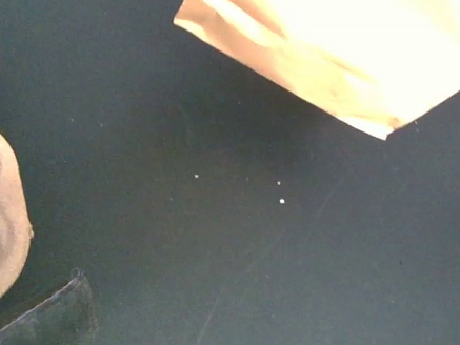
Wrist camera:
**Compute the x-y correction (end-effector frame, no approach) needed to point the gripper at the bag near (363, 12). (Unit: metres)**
0.046 m to the right, then 0.046 m up.

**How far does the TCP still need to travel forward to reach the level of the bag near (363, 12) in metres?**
About 0.183 m.

